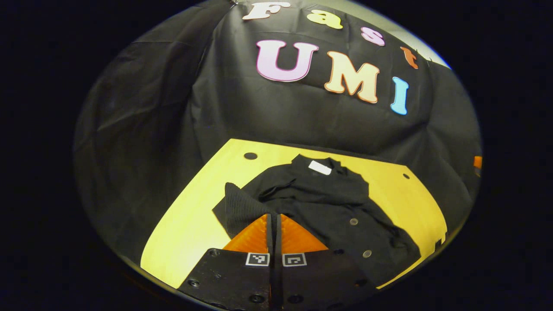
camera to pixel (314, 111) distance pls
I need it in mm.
Around 627 mm.
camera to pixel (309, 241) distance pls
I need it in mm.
Around 83 mm.
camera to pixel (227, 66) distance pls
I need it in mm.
Around 551 mm.
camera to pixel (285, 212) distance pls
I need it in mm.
Around 253 mm.
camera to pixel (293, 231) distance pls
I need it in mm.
Around 99 mm.
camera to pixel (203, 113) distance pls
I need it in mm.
Around 667 mm.
